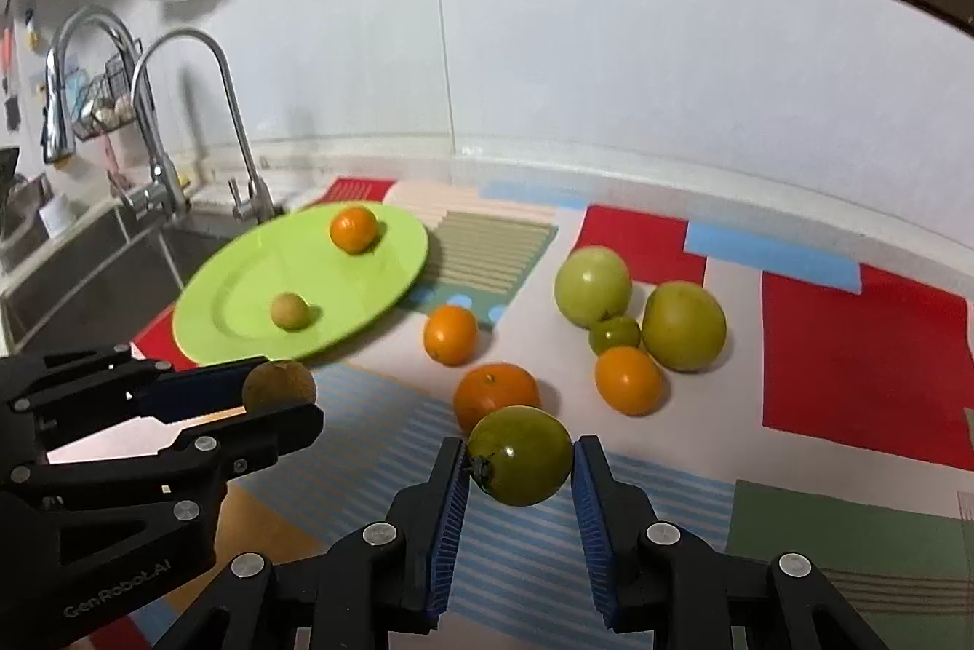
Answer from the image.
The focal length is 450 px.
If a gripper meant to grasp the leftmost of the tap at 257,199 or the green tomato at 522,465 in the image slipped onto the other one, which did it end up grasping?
the green tomato
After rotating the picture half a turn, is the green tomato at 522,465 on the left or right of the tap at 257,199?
left
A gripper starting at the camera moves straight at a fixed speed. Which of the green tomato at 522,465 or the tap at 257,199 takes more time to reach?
the tap
